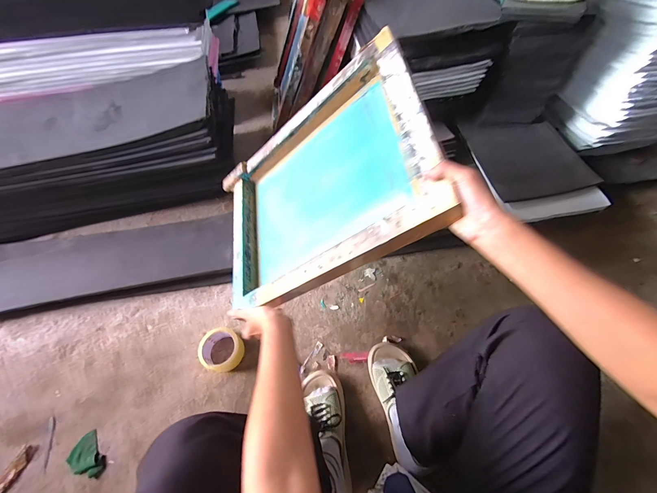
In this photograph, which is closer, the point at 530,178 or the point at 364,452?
the point at 364,452

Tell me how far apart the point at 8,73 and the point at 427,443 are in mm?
1489

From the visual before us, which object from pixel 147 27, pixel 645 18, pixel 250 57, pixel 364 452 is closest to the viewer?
pixel 364 452

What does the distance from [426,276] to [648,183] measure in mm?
763

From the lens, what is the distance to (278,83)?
1.212 m

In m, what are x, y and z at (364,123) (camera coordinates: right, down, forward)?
(0.064, -0.217, 0.517)

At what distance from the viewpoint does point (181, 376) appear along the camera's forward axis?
0.706m

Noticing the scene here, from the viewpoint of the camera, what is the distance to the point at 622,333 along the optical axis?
10.34 inches

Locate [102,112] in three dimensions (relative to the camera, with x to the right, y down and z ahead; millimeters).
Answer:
(-588, -350, 764)

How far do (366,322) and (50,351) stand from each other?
0.819 metres

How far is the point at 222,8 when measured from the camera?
1509 millimetres

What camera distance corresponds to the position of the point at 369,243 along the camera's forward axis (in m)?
0.401

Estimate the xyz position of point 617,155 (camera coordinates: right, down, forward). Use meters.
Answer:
(0.851, -0.269, 0.864)

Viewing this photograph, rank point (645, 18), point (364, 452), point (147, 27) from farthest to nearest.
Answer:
point (147, 27) → point (645, 18) → point (364, 452)

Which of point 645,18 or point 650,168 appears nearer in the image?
point 645,18

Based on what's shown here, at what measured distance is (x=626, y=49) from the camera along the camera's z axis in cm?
73.0

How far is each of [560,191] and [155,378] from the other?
1145 mm

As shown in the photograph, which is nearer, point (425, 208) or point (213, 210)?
point (425, 208)

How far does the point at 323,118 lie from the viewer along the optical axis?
0.599m

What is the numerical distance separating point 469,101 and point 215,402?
1.031m

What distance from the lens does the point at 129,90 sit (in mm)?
801

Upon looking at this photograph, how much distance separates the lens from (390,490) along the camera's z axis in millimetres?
422

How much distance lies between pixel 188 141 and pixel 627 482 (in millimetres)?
1115
